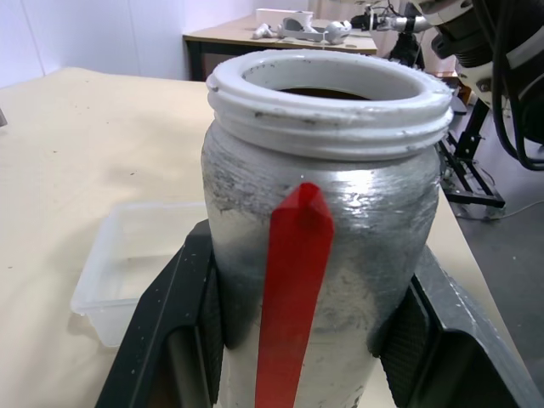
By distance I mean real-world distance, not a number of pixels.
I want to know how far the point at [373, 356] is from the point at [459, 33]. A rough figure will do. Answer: 24 cm.
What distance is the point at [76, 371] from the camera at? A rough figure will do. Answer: 20 cm.
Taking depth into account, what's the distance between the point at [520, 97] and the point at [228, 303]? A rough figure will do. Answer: 27 cm.
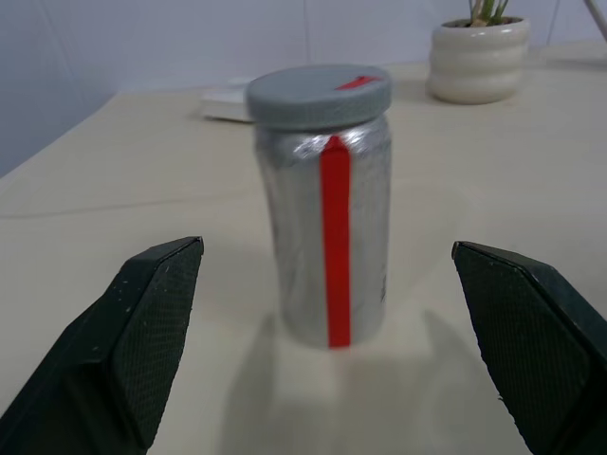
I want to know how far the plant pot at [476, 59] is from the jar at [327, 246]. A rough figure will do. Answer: 39 cm.
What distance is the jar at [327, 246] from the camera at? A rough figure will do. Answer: 14 cm.
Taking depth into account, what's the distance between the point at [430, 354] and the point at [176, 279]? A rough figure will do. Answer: 12 cm.
